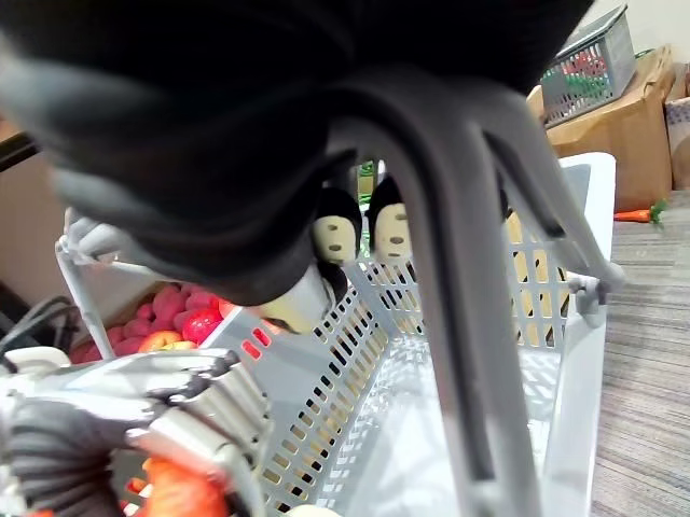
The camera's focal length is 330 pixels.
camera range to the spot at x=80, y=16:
0.038 m
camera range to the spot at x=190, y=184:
0.054 m
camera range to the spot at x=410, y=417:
0.375 m
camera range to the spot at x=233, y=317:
0.326 m
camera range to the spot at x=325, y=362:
0.377 m
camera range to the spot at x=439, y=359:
0.059 m
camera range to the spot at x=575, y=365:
0.144 m
